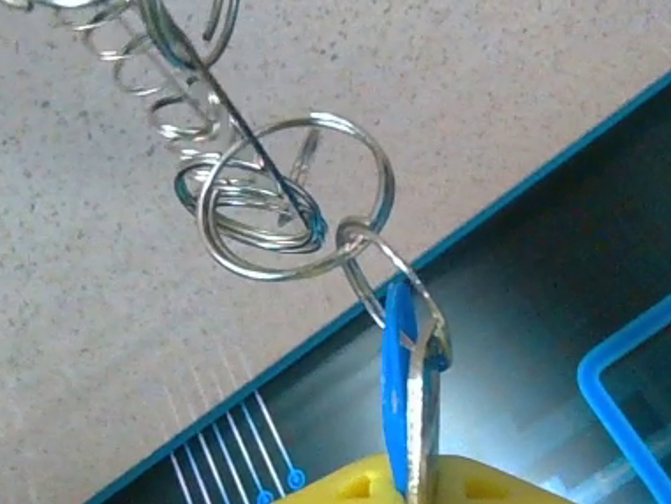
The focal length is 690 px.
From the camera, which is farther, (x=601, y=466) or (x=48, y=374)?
(x=601, y=466)

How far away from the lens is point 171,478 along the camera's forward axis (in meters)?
0.703

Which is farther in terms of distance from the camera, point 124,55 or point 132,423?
point 132,423

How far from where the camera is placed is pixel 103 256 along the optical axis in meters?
0.420

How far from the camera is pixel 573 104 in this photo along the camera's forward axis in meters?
0.516

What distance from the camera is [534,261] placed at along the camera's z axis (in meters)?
0.596

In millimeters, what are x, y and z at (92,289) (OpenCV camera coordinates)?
(-148, 23, 441)

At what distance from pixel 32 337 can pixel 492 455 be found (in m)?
0.357

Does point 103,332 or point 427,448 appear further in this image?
point 103,332

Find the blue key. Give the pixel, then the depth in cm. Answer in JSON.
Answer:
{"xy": [404, 367], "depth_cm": 7.8}

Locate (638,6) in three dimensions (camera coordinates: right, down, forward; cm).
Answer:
(21.0, -17.1, 45.2)

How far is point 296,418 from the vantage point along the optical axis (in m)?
0.660

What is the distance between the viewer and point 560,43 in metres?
0.449

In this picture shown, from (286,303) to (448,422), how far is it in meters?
0.175

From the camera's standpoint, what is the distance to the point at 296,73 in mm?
371

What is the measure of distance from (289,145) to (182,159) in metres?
0.066

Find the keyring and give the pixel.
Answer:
[206, 205]

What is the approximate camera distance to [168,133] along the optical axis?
13.85 inches

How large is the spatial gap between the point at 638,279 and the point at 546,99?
0.576 ft
